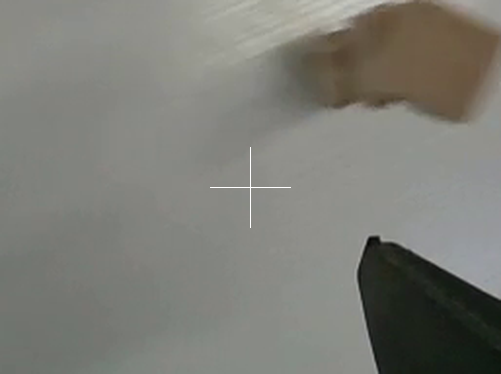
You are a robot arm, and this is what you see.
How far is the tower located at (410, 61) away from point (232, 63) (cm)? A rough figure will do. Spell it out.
fourteen centimetres
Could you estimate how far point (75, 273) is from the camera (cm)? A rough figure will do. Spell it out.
thirty-nine centimetres
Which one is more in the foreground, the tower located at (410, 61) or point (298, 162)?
the tower located at (410, 61)
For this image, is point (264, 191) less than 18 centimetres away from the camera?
no
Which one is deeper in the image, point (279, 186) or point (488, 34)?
point (279, 186)
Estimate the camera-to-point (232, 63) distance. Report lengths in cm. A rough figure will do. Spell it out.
thirty-eight centimetres
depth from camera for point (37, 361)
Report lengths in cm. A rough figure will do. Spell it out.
thirty-nine centimetres
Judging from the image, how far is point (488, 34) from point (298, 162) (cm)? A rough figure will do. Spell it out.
sixteen centimetres
